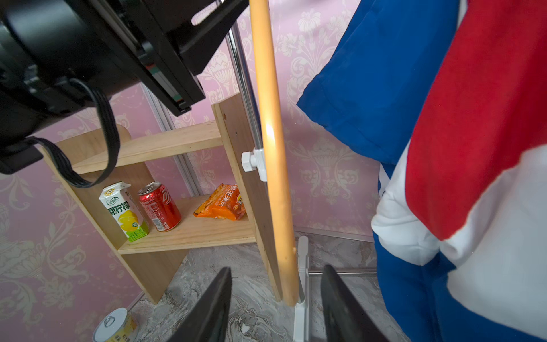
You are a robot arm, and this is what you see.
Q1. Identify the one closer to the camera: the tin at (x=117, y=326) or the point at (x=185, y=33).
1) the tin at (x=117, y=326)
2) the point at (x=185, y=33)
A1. 2

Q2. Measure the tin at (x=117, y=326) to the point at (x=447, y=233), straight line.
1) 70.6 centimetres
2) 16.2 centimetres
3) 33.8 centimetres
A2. 1

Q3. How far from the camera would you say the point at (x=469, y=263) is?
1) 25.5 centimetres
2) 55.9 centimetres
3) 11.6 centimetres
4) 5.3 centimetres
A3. 3

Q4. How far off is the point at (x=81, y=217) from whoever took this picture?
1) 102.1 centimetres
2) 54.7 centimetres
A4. 2

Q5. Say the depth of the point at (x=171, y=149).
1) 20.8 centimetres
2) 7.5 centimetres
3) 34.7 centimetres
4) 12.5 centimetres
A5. 3

